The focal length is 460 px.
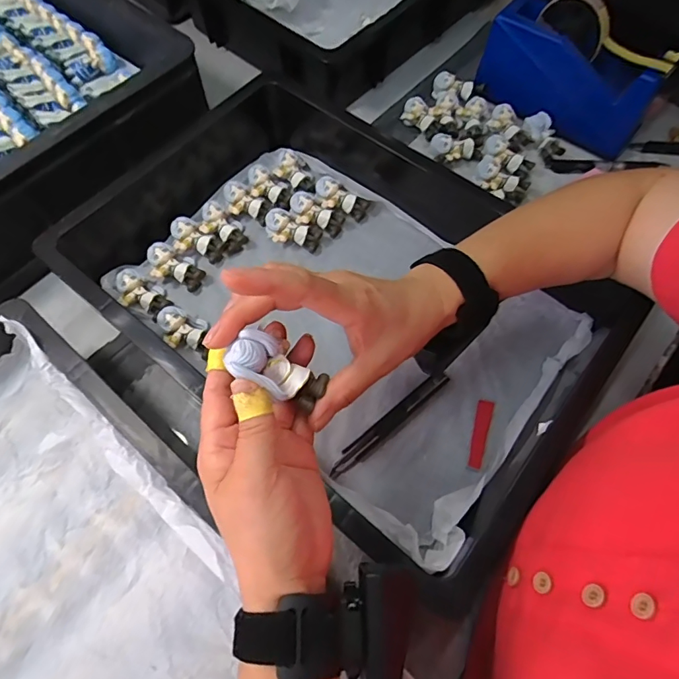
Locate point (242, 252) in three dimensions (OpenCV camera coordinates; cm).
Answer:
(-10.7, -9.6, 50.5)

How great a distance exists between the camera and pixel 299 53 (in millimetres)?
525

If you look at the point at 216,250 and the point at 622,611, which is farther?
the point at 216,250

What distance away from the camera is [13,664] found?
0.323m

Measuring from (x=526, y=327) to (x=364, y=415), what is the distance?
18.2cm

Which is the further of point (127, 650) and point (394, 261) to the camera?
point (394, 261)

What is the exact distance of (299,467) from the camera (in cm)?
27.3

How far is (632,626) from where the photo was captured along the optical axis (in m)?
0.211

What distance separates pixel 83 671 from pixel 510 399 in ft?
1.276

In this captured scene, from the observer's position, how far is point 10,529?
0.355m

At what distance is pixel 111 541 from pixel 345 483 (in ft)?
0.615

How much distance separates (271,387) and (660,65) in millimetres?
488

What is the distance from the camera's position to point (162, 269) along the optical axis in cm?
46.7

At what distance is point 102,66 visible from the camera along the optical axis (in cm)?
53.3

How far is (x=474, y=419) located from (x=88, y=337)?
0.390 m

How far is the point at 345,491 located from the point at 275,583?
6.40 inches

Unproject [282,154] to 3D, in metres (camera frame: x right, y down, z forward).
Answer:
(-0.068, -0.220, 0.545)

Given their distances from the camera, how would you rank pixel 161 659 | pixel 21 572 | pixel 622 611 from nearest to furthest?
pixel 622 611
pixel 161 659
pixel 21 572

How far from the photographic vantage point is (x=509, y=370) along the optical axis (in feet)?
1.420

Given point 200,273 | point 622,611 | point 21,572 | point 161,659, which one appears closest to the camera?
point 622,611

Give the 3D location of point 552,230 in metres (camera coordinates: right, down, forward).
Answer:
(0.147, -0.075, 0.316)

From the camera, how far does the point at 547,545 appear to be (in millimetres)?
269
